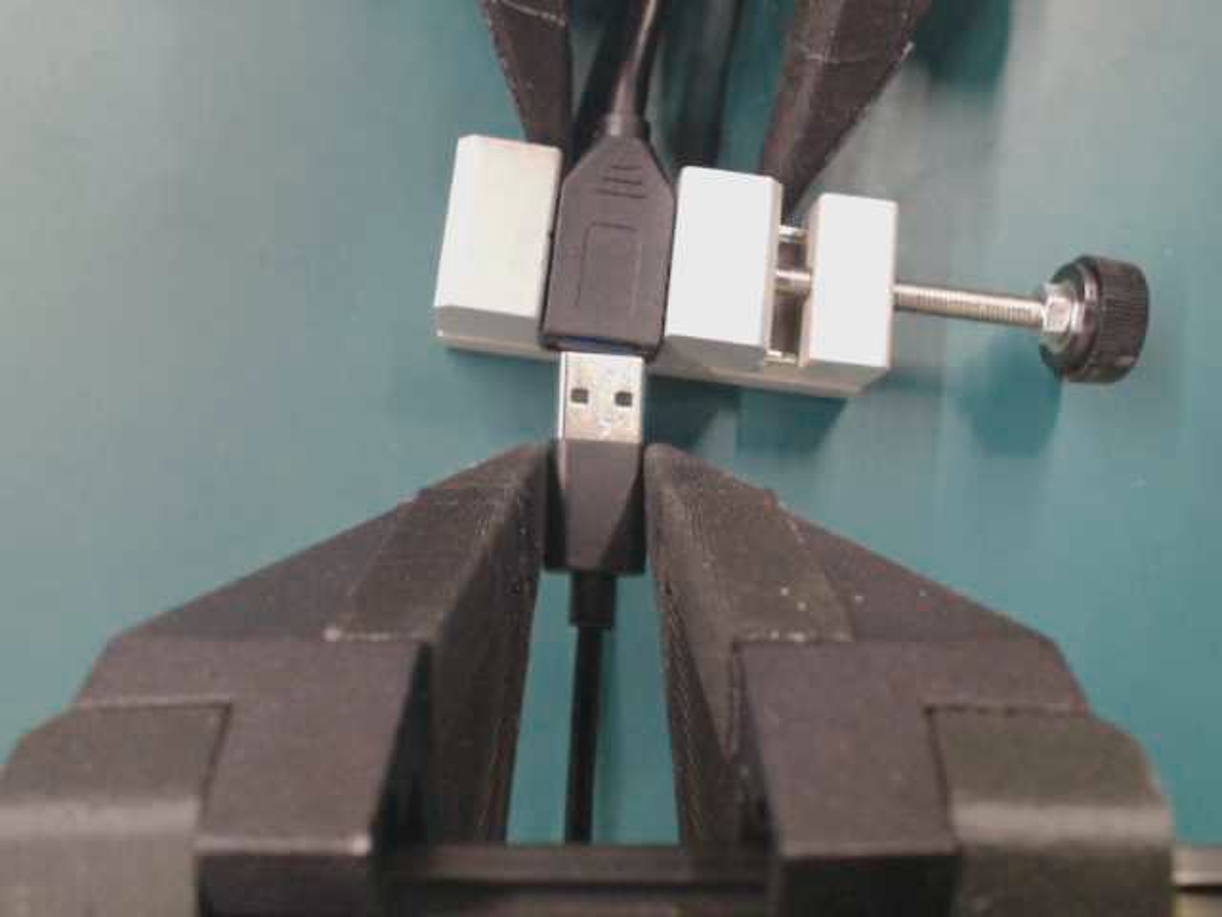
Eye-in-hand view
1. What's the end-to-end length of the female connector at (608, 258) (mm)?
29
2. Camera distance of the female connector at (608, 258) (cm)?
16.4
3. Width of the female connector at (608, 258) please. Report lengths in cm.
1.5
